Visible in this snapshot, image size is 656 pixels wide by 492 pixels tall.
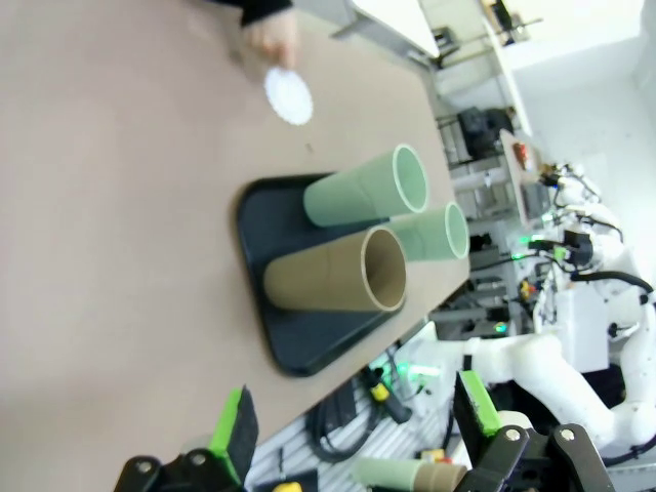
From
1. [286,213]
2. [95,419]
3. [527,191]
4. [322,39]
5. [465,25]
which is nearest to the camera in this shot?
[95,419]

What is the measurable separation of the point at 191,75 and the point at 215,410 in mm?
402

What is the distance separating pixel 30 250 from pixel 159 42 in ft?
0.951

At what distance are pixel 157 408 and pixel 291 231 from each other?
285 millimetres

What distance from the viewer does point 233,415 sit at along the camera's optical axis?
0.105m

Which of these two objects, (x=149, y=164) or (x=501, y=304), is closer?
(x=149, y=164)

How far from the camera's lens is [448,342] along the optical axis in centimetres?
93.1

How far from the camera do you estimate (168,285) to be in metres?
0.363

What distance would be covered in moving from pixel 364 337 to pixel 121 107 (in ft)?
1.535

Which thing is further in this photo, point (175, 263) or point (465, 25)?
point (465, 25)

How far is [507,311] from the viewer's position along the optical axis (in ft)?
7.067

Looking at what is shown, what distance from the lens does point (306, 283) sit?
15.70 inches

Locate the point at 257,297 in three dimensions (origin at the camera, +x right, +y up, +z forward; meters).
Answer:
(-0.082, -0.054, 0.439)

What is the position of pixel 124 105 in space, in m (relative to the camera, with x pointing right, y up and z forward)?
(-0.219, 0.159, 0.342)

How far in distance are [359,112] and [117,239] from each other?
521mm

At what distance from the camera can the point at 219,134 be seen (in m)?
0.438

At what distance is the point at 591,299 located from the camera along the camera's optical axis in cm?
190.5

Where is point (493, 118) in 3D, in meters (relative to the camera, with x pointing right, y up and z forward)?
(1.425, 1.143, 2.848)

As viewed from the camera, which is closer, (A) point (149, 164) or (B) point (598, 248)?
(A) point (149, 164)

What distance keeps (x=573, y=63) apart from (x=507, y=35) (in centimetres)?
78.6

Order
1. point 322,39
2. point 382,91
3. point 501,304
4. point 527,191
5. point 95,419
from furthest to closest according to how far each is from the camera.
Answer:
point 501,304 > point 527,191 > point 382,91 > point 322,39 > point 95,419

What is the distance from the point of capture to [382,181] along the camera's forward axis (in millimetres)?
432

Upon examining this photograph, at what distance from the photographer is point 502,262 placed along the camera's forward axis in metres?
2.026
